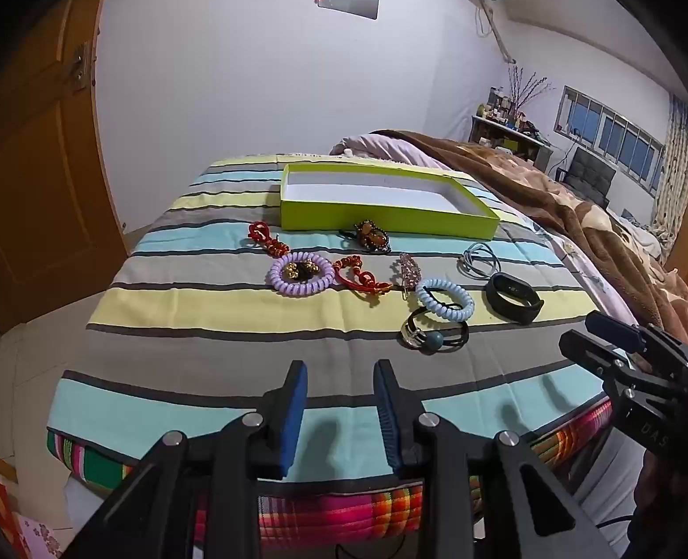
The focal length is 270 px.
closer to camera (the spot at pixel (220, 109) vs the spot at pixel (533, 334)) = The spot at pixel (533, 334)
further back: the spot at pixel (557, 354) or the spot at pixel (173, 345) = The spot at pixel (557, 354)
viewer distance to the spot at pixel (221, 177) = 0.406 metres
the spot at pixel (274, 373) depth estimate = 0.156 metres
depth reading for the spot at pixel (196, 137) = 1.017 metres
real distance the spot at pixel (220, 109) to the spot at pixel (533, 334) = 1.393 metres
